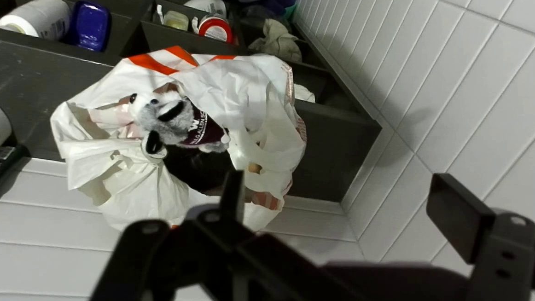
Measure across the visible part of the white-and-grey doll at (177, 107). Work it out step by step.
True span: about 7.3 cm
Endpoints: (177, 87), (178, 145)
Span in pixels = sqrt((178 - 177)^2 + (145 - 87)^2) = 58 px
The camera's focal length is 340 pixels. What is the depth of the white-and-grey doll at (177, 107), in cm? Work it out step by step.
Distance from the camera = focal length * true span / span in pixels = 340 * 7.3 / 58 = 42.8 cm
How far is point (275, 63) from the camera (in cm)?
46.7
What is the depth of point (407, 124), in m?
0.622
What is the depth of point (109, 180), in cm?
44.0
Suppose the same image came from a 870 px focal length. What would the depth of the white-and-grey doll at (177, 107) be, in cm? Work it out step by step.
Distance from the camera = focal length * true span / span in pixels = 870 * 7.3 / 58 = 109.5 cm
